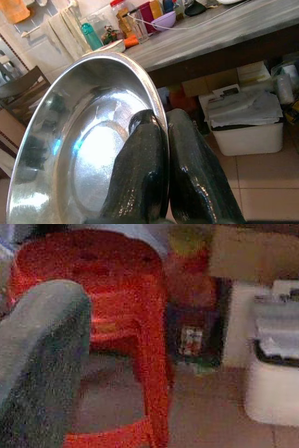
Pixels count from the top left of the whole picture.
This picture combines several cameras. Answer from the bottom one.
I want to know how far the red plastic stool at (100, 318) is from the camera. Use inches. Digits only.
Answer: 30.4
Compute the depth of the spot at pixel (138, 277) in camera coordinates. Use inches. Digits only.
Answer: 31.8
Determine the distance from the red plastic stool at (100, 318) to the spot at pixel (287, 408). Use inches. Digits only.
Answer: 21.0
